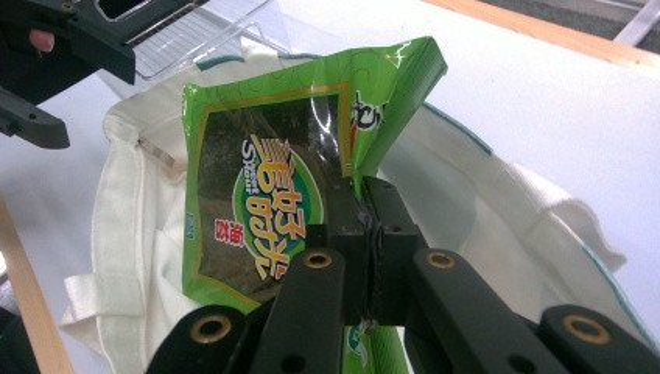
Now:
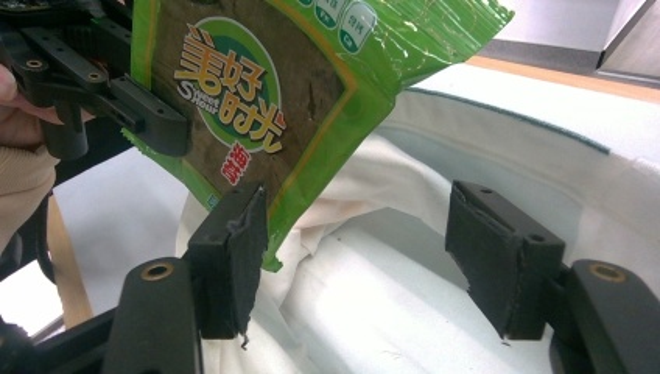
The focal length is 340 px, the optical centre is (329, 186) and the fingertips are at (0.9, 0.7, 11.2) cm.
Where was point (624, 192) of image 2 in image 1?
[500, 189]
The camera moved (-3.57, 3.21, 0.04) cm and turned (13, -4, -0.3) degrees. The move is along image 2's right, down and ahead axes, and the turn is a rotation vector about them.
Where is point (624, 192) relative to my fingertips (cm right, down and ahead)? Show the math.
In image 1: (500, 189)
Lens distortion: small
Without the rotation = (500, 189) rotated by (-13, 4, 0.3) degrees = (536, 270)
Shift in x = 536 - 624 = -88 px
Pixels from centre = 536 - 329 = 207 px
Depth = (focal length * move right - pixels from centre * move ahead) / shift = (340 * (-3.57) - 207 * 0.04) / (-88) = (-1213.8 - 8.28) / (-88) = -1222.08 / (-88) = 13.9 cm
Right of the camera = (x - centre x) * depth / focal length = (624 - 329) * 13.9 / 340 = 12.1 cm
Down from the camera = (y - centre y) * depth / focal length = (192 - 186) * 13.9 / 340 = 0.2 cm
Offset = (right, down, depth) - fingertips = (12.1, 0.2, 13.9) - (0.9, 0.7, 11.2) = (11.2, -0.5, 2.7) cm
If I closed now, would that point be between the fingertips? no
